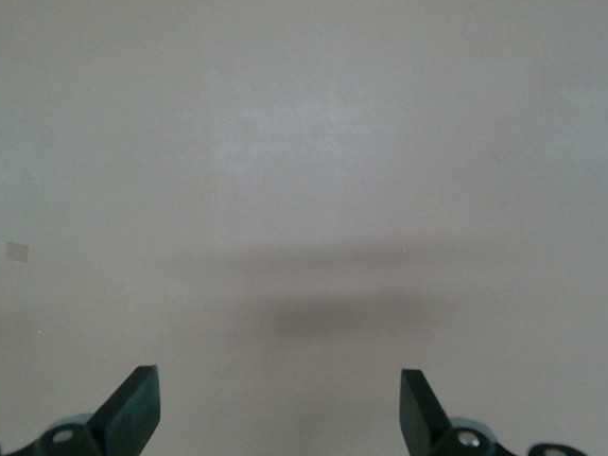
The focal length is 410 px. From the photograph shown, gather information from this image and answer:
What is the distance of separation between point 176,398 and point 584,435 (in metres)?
0.58

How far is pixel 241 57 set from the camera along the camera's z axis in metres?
0.53

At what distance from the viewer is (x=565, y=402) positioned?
1.847ft

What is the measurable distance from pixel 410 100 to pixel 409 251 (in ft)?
0.65

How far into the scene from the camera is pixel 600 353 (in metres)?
0.56

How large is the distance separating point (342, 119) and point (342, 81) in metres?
0.05

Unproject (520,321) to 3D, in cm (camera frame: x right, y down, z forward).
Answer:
(29.7, 12.9, 55.5)

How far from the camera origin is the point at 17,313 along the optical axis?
1.877 ft

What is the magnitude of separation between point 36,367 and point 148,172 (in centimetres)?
32.1

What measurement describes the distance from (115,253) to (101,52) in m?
0.27

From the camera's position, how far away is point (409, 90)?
1.729 feet

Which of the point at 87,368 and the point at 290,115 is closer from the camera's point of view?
the point at 290,115

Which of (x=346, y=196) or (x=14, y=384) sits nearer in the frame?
(x=346, y=196)

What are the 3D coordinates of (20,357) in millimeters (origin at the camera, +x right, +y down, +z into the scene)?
(-399, 183, 578)

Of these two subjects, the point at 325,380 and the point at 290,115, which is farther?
the point at 325,380

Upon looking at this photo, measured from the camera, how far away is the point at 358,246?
0.55m

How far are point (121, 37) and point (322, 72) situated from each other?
0.862ft

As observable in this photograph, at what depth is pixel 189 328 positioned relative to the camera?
568mm

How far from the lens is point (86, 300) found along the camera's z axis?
56.7 centimetres

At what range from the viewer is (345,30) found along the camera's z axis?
52.1 cm

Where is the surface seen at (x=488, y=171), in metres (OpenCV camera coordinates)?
(0.243, -0.075, 0.535)
